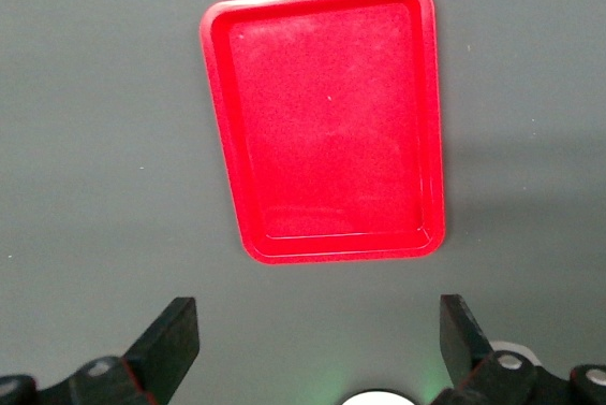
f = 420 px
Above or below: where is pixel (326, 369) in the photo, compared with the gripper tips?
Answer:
In the photo, pixel (326, 369) is below the gripper tips.
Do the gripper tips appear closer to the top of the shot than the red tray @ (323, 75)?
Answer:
No.
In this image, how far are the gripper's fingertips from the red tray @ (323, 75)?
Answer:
Distance from the claw tips to the red tray is estimated at 14.9 inches.
